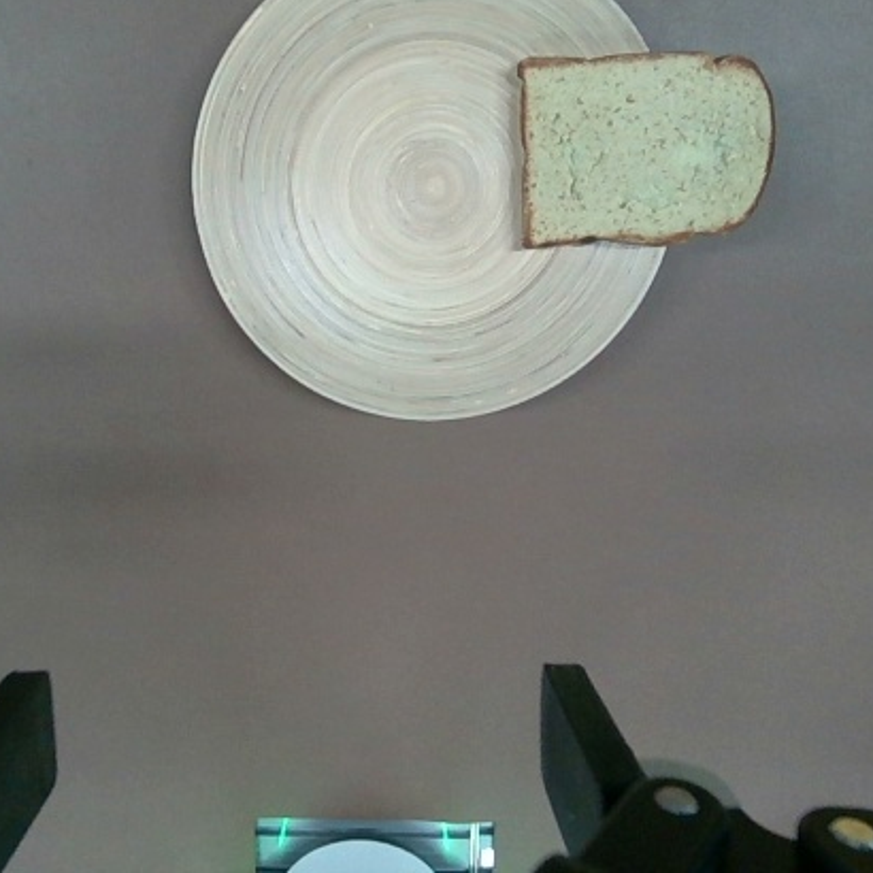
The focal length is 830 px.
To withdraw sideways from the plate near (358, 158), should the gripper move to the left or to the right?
left
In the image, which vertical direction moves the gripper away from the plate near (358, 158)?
down
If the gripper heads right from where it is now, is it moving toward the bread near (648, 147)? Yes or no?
Yes.
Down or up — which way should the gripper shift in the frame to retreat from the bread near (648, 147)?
down
